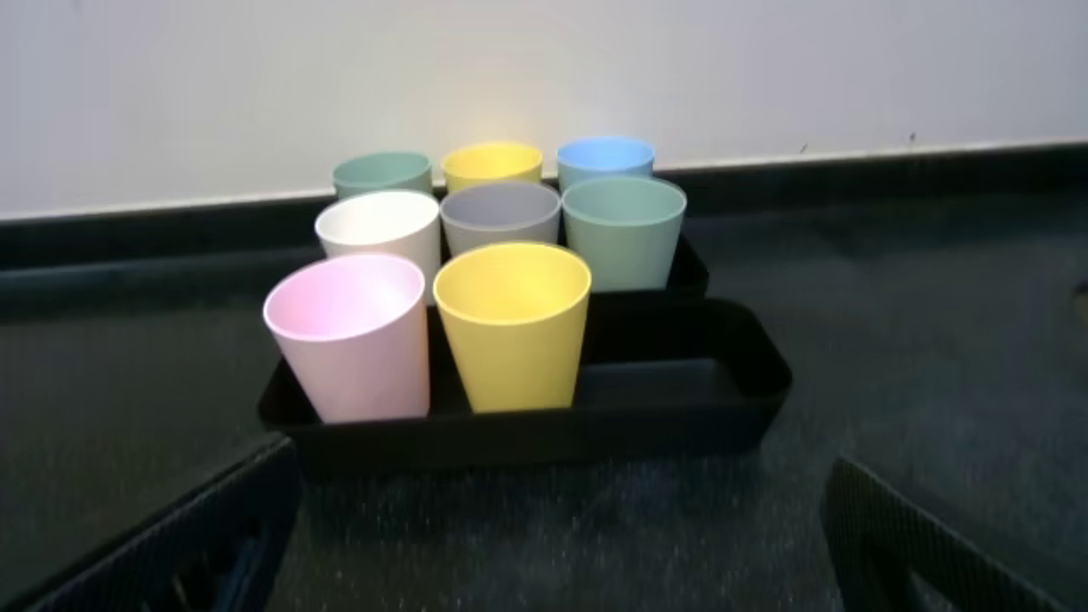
Euclidean distance the pink cup near (345, 315) to the yellow cup near (512, 288) (cm)	8.9
